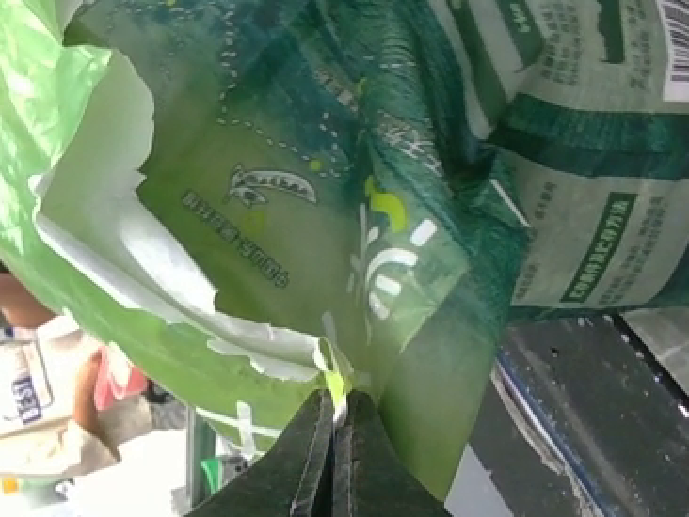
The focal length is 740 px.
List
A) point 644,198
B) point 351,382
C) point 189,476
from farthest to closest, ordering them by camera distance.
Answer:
point 189,476, point 644,198, point 351,382

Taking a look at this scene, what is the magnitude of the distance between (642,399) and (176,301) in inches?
6.83

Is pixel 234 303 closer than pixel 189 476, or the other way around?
pixel 234 303

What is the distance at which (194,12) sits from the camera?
5.86 inches

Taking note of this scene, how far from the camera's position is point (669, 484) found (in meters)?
0.237

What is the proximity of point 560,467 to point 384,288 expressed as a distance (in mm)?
179

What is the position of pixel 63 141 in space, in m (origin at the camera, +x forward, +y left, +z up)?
(0.145, 0.054, 0.022)

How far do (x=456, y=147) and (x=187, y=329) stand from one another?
63 millimetres

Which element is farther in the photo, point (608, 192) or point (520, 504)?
point (520, 504)

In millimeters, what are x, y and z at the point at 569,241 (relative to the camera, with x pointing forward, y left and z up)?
(158, -48, 4)

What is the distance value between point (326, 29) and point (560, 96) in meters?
0.048

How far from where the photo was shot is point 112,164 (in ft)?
0.459

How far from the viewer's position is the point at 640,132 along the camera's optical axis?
0.495 ft

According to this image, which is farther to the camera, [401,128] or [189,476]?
[189,476]

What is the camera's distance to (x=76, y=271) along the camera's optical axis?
0.477 ft

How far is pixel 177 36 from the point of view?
147 mm

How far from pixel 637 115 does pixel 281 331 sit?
84mm

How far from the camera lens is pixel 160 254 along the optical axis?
0.139m

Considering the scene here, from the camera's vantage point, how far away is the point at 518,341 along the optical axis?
30.1cm

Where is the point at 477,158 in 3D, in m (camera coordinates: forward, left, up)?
(0.144, -0.026, 0.019)

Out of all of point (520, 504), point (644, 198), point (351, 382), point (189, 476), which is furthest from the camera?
point (189, 476)

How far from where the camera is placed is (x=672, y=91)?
15.4 cm

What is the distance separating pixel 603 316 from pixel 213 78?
0.169 m
